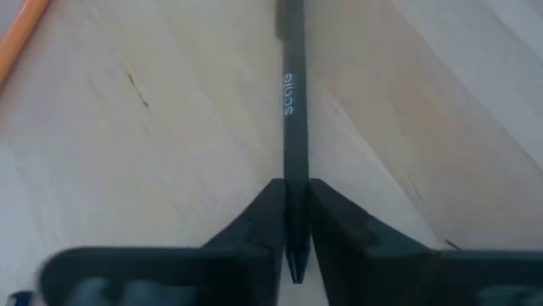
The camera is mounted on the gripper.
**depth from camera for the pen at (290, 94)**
10.7 cm

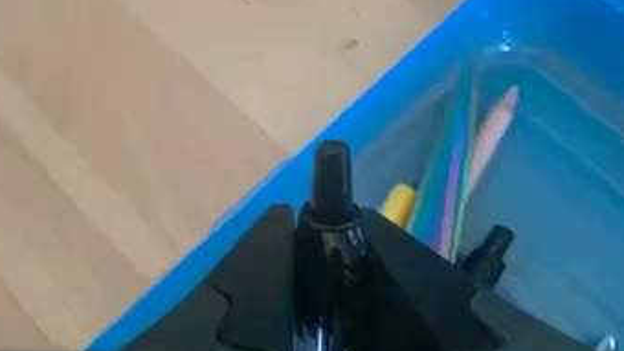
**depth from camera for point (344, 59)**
19.8 cm

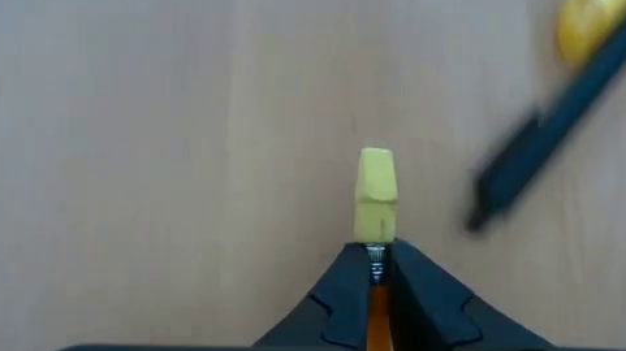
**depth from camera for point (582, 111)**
13.4 cm

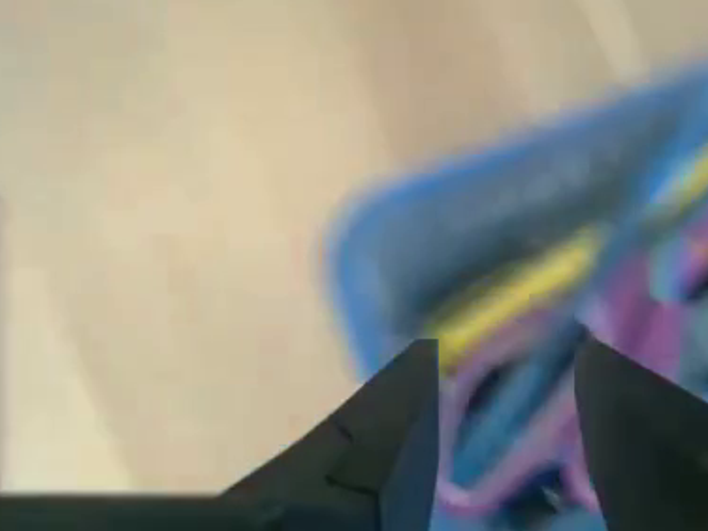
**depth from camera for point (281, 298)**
22.1 cm

